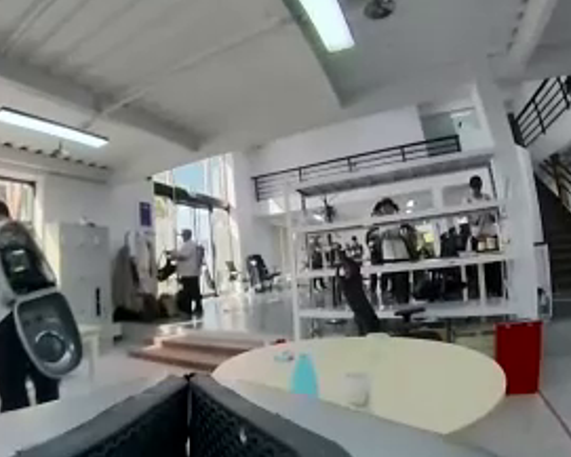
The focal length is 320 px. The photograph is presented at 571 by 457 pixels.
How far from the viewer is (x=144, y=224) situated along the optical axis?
5.20 metres

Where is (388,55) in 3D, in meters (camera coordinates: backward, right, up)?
(-2.847, 1.029, 1.578)

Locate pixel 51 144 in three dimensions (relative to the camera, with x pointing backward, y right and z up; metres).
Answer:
(-3.328, -2.997, 1.144)

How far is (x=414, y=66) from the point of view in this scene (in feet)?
10.06

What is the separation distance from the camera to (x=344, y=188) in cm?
344.6

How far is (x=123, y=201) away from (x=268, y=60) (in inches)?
146.18

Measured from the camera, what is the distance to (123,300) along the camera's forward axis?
460.7 cm

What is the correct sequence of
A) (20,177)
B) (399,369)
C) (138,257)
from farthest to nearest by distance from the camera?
(138,257) → (20,177) → (399,369)

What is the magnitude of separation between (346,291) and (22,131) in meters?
3.91

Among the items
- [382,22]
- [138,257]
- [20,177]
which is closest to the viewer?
[382,22]

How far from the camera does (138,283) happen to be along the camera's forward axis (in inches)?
188.43

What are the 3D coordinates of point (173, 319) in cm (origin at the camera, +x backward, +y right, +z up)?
(-503.5, -182.3, -156.2)

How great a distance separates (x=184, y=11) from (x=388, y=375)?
2.35 meters

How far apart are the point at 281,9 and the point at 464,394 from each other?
2137mm

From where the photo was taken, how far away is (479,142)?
713.2cm

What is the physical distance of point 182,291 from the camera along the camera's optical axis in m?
5.42

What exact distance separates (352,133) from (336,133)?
0.44 metres

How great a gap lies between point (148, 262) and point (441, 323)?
430.7cm

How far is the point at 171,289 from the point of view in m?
5.44

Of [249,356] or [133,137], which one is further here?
[133,137]

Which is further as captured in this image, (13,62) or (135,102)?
(135,102)

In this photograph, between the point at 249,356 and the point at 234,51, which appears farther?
the point at 234,51

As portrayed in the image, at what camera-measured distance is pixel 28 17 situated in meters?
1.41
